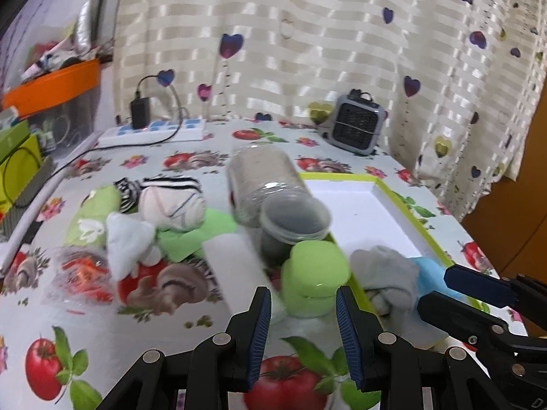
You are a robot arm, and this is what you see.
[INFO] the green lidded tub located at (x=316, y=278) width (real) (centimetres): 5.8
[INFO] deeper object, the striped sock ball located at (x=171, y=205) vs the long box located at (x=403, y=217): long box
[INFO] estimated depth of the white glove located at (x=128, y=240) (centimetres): 18.3
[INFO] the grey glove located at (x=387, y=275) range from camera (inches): 8.3
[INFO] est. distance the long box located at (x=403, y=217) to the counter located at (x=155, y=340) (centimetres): 35.8
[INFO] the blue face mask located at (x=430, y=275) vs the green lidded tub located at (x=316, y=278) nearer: green lidded tub
